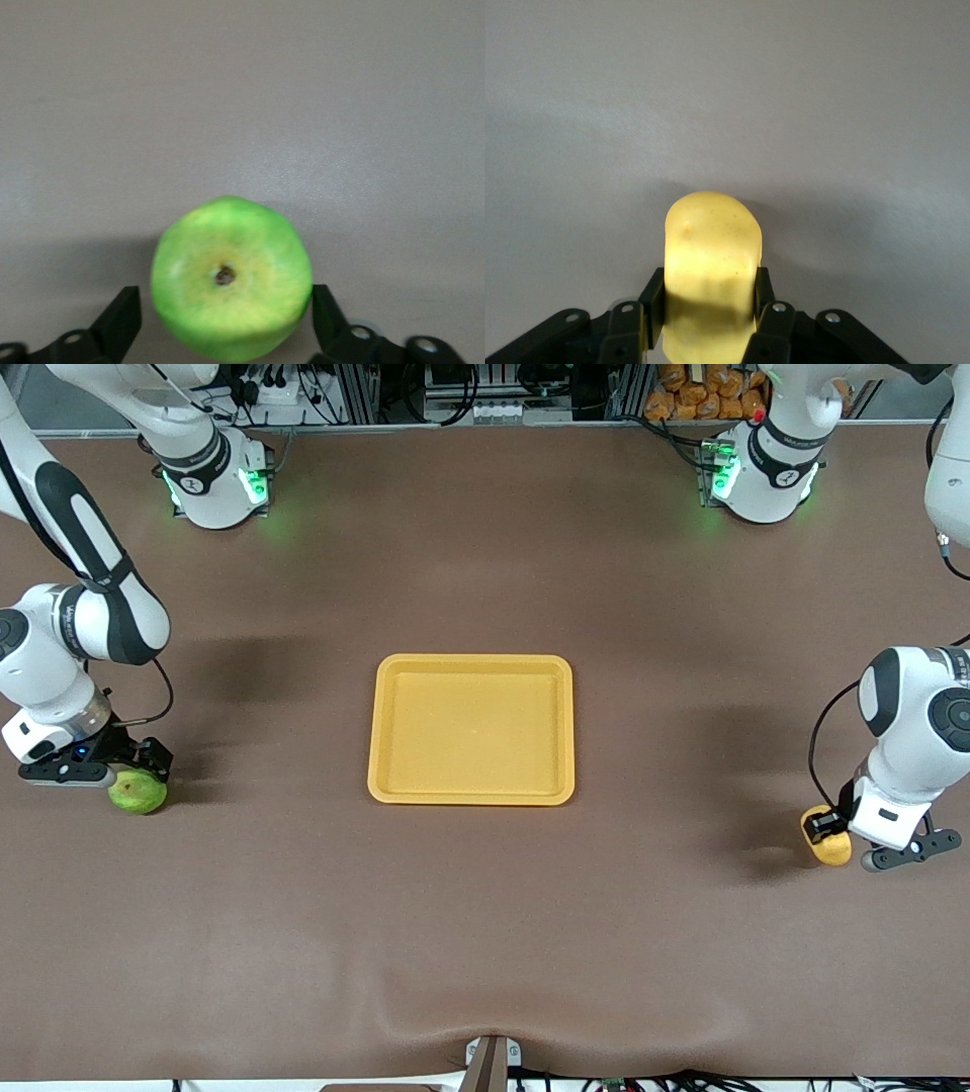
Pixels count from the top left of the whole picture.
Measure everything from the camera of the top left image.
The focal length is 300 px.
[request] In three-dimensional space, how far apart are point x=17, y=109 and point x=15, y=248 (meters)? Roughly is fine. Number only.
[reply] 0.09
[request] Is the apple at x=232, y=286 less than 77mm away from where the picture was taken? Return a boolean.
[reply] False
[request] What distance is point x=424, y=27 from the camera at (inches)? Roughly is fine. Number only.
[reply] 8
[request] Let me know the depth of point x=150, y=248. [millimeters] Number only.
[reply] 180
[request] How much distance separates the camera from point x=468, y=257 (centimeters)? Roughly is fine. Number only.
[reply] 18
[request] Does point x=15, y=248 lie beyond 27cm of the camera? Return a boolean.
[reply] False
